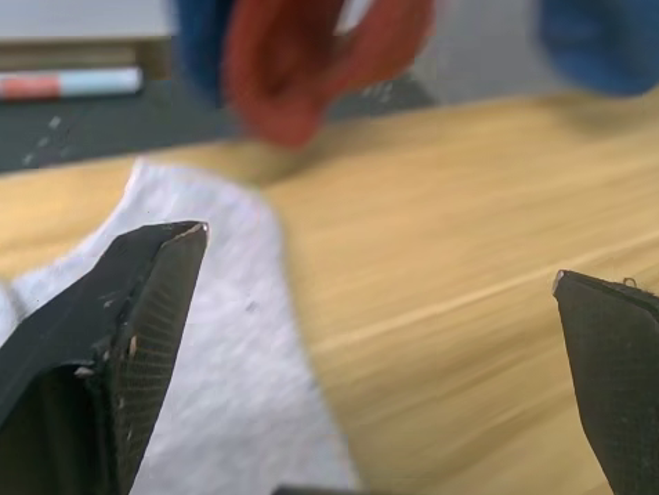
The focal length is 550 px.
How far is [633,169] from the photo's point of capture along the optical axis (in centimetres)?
34.0

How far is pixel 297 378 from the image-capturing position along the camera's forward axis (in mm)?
217

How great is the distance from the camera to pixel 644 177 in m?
0.338

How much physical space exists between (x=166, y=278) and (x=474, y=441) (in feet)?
0.602

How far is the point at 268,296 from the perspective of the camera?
0.763 ft

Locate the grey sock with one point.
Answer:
(224, 360)

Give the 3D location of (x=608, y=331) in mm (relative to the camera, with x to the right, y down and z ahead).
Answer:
(46, 14, 88)

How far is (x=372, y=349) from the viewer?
242mm

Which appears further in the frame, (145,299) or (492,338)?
(492,338)

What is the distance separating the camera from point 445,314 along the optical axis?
10.16 inches

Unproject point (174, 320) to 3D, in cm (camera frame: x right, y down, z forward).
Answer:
(-2.4, 1.2, 8.7)

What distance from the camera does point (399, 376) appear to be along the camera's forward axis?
0.778ft

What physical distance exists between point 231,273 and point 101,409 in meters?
0.173

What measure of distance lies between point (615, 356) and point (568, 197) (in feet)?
0.850

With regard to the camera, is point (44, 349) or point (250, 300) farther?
point (250, 300)

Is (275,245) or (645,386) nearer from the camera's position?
(645,386)

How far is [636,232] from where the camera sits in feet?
1.029
